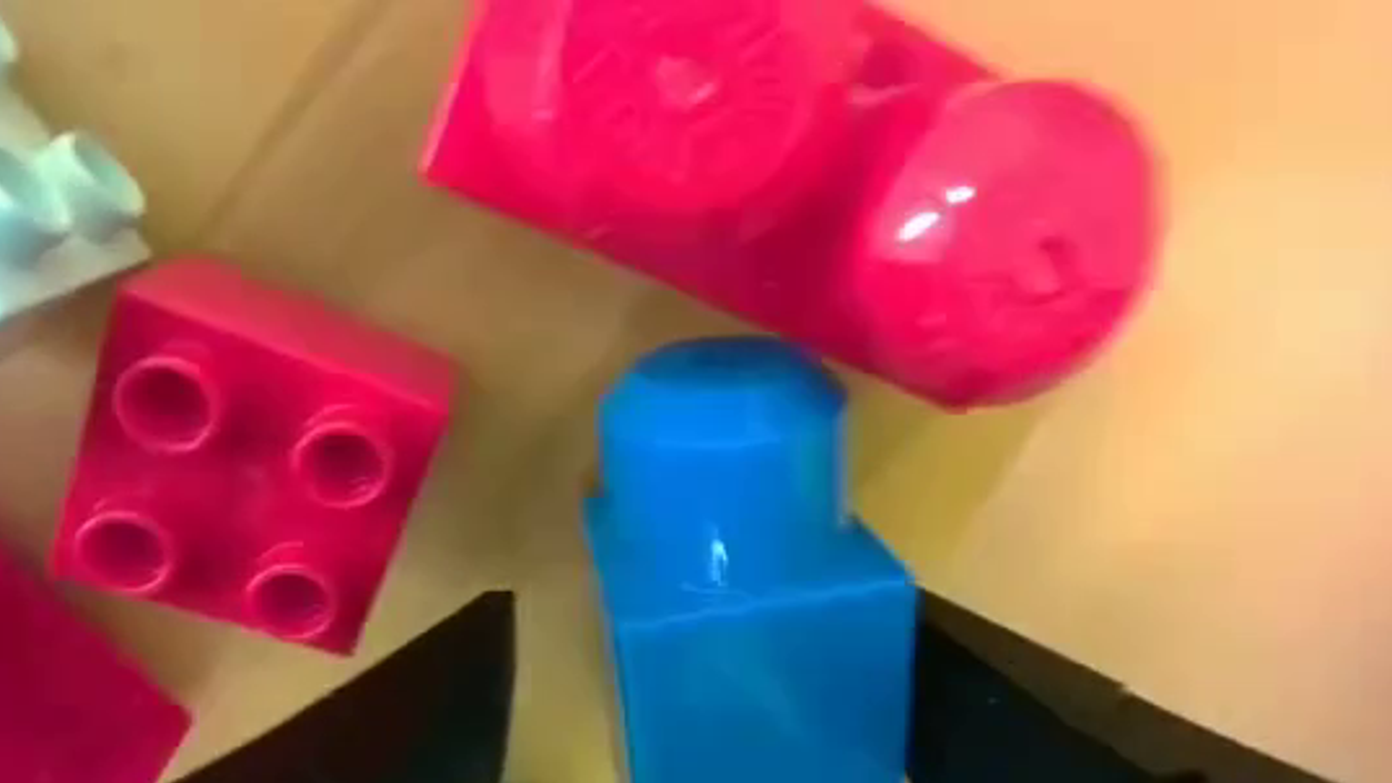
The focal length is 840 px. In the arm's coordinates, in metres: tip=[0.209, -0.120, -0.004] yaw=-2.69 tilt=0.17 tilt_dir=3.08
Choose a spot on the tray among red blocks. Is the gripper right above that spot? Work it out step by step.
Tray among red blocks: pixel (255, 480)
Going straight down, the gripper lands at: (699, 621)
Error right in the picture: about -0.047 m
Error up in the picture: about 0.029 m
Picture right, in the arm's axes = (cos(yaw), sin(yaw)) = (cos(-2.69), sin(-2.69)) = (-0.900, -0.436)
Picture up, in the arm's axes = (-sin(yaw), cos(yaw)) = (0.436, -0.900)
Move = error right * picture right + error up * picture up = -0.047 * (-0.900, -0.436) + 0.029 * (0.436, -0.900) = (0.055, -0.006) m
Target = tip + move = (0.209, -0.120) + (0.055, -0.006) = (0.264, -0.126) m
Length of the move = sqrt(0.055^2 + (-0.006)^2) = 0.055 m
Lined up (within 0.02 m)? 0.055 >= 0.02, so no
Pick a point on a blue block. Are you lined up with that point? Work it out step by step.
Blue block: pixel (745, 636)
Going straight down, the gripper lands at: (699, 621)
Error right in the picture: about -0.002 m
Error up in the picture: about 0.017 m
Picture right, in the arm's axes = (cos(yaw), sin(yaw)) = (cos(-2.69), sin(-2.69)) = (-0.900, -0.436)
Picture up, in the arm's axes = (-sin(yaw), cos(yaw)) = (0.436, -0.900)
Move = error right * picture right + error up * picture up = -0.002 * (-0.900, -0.436) + 0.017 * (0.436, -0.900) = (0.009, -0.014) m
Target = tip + move = (0.209, -0.120) + (0.009, -0.014) = (0.218, -0.134) m
Length of the move = sqrt(0.009^2 + (-0.014)^2) = 0.017 m
Lined up (within 0.02 m)? 0.017 < 0.02, so yes
